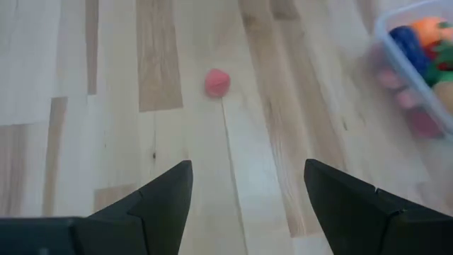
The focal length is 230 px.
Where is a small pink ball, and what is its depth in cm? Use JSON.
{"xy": [217, 80], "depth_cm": 24.5}
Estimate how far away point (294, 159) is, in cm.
24.7
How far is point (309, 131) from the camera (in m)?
0.260
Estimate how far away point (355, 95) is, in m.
0.283
